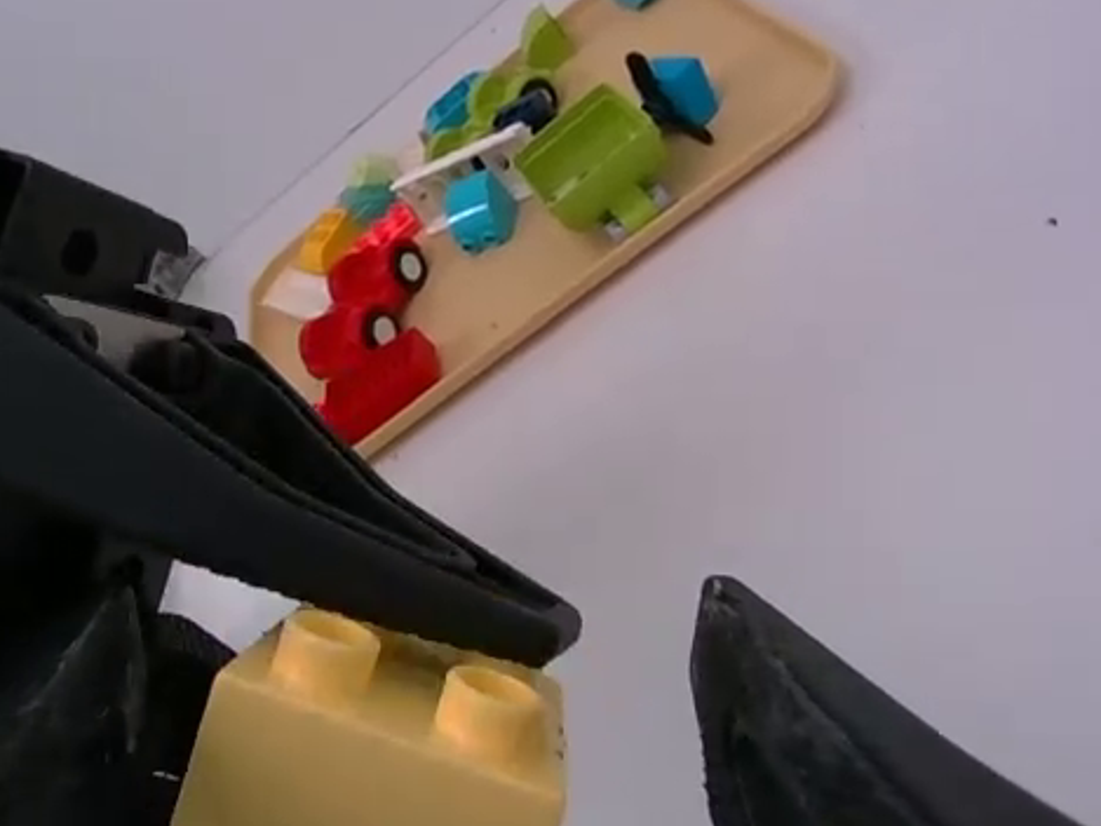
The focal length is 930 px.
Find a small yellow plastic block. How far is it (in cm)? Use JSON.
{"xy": [369, 763], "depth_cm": 8.0}
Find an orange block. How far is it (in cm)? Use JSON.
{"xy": [325, 240], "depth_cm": 64.1}
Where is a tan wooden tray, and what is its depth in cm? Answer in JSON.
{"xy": [764, 71], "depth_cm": 46.3}
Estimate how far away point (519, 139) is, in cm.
51.4
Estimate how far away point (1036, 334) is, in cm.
29.1
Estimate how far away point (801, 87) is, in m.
0.43
